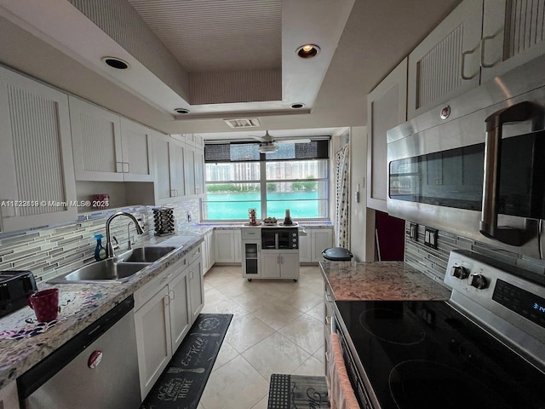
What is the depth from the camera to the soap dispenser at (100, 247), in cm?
193.8
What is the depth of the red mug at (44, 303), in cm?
102.5
